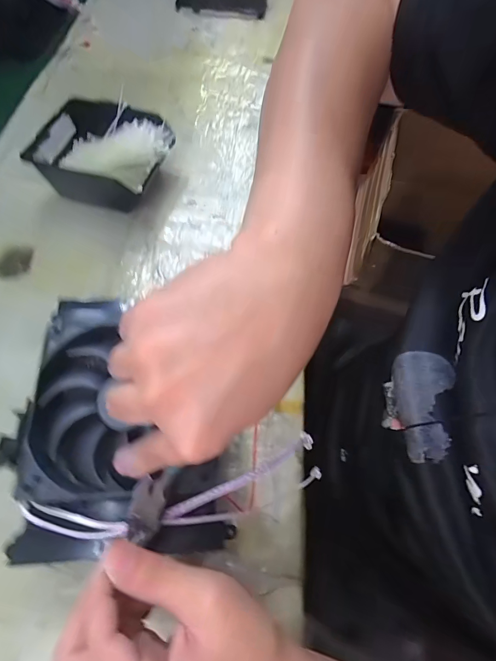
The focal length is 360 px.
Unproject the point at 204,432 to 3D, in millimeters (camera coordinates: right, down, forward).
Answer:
(-19, 44, 156)

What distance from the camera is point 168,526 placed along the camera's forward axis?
23.1cm

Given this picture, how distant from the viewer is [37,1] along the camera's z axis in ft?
2.13

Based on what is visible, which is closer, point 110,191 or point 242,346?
point 242,346

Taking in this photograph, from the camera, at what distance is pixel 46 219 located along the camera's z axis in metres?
0.43

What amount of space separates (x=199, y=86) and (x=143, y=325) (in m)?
0.53

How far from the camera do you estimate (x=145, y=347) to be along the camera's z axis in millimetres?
155

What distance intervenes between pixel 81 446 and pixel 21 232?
30.4 cm

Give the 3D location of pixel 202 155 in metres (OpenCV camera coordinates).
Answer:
(-0.061, -0.236, 0.489)

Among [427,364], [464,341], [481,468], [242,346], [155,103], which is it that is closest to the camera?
[242,346]

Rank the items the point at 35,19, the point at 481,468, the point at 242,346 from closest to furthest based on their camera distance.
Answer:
the point at 242,346 < the point at 481,468 < the point at 35,19

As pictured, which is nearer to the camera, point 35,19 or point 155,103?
point 155,103

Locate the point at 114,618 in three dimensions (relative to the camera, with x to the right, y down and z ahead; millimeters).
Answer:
(-66, 142, 178)

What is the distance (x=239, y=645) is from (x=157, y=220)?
39.9 cm

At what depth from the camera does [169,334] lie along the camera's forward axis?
0.16 m

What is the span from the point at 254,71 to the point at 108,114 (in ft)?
0.92

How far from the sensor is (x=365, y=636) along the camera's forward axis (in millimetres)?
392

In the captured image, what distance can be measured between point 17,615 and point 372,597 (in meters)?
0.35

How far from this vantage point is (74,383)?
0.824ft

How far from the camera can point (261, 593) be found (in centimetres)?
27.2

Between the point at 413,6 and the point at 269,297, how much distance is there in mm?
228

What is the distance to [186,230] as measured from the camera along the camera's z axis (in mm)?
423

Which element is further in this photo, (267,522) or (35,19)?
(35,19)
